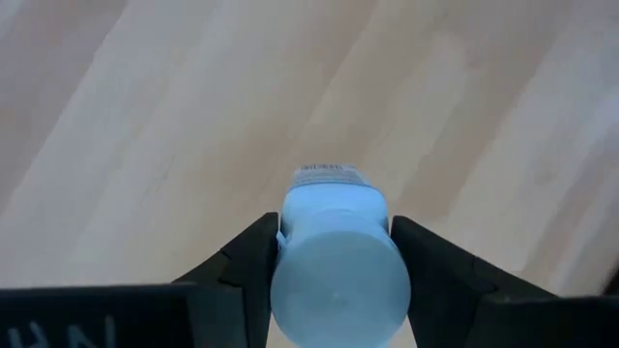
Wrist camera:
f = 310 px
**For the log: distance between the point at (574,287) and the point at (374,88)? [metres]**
About 0.269 metres apart.

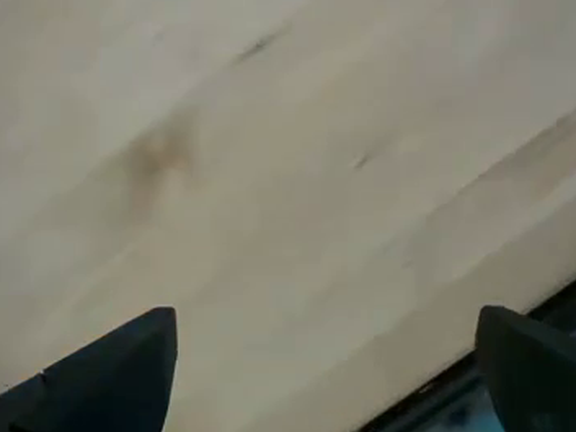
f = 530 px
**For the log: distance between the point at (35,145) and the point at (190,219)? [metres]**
About 0.098 metres apart.

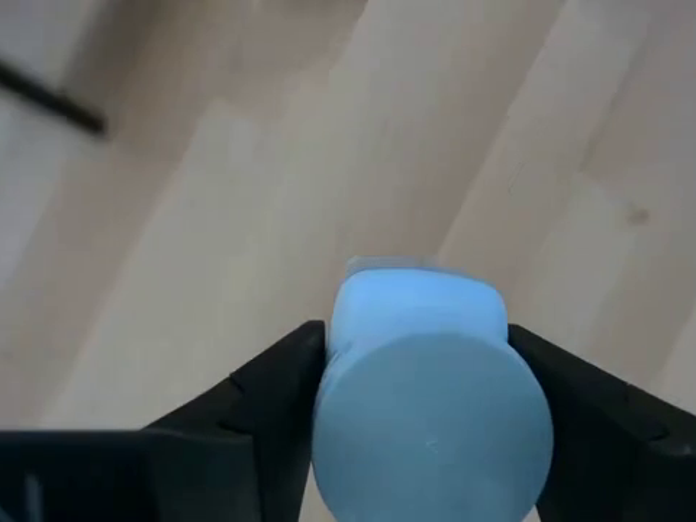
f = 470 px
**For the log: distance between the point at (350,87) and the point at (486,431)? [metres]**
About 0.208 metres apart.

